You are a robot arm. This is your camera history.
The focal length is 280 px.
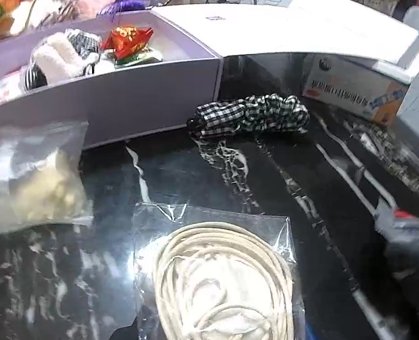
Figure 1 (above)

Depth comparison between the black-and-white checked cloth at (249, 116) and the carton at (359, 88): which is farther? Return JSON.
{"answer": "carton"}
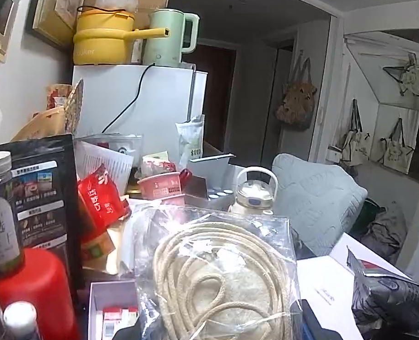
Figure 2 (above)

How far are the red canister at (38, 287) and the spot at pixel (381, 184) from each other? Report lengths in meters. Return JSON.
{"answer_m": 2.532}
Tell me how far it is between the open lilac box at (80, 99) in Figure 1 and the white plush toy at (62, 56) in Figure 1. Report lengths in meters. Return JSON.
{"answer_m": 0.097}
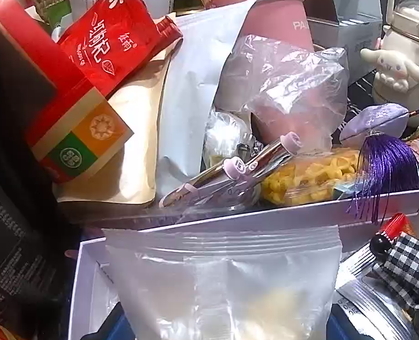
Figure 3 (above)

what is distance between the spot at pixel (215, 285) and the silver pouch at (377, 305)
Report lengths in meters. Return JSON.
{"answer_m": 0.076}
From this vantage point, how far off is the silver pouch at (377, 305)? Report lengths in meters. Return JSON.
{"answer_m": 0.098}
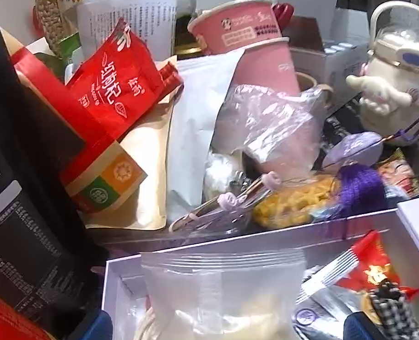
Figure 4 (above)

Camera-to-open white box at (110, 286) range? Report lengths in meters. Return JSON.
{"answer_m": 0.169}
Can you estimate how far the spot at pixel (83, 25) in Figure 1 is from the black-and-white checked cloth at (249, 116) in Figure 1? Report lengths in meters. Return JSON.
{"answer_m": 0.261}
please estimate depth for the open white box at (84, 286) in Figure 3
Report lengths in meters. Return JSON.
{"answer_m": 0.128}
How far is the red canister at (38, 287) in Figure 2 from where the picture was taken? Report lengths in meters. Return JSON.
{"answer_m": 0.221}
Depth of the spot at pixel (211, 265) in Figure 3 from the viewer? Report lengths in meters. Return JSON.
{"answer_m": 0.097}
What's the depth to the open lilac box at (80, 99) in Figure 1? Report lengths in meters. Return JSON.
{"answer_m": 0.169}
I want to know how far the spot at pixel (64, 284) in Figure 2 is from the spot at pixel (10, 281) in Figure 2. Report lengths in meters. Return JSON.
{"answer_m": 0.066}
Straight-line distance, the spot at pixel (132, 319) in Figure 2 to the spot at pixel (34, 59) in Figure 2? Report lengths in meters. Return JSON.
{"answer_m": 0.767}
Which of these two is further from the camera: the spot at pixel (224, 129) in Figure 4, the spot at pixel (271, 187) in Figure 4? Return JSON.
{"answer": "spot at pixel (224, 129) in Figure 4"}
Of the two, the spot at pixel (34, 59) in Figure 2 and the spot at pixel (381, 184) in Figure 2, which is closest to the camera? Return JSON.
{"answer": "spot at pixel (34, 59) in Figure 2"}
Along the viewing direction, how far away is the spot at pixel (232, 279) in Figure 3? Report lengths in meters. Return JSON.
{"answer_m": 0.094}
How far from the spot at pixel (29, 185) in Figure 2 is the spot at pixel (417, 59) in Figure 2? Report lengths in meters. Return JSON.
{"answer_m": 3.017}
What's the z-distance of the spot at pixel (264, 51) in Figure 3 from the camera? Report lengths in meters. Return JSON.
{"answer_m": 0.147}
